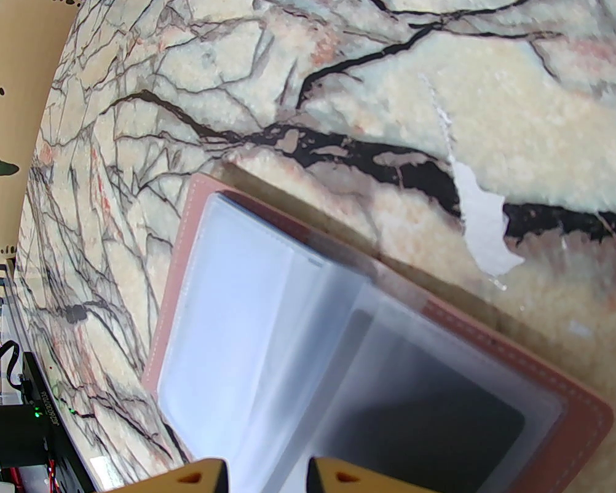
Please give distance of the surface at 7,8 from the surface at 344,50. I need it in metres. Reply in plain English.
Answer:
Best guess: 0.517 meters.
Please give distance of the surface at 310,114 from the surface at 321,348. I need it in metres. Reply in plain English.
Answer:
Best guess: 0.075 meters.
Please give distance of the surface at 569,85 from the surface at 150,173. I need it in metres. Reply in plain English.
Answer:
Best guess: 0.189 meters.
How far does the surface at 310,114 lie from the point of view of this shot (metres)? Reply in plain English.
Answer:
0.133 meters from the camera.
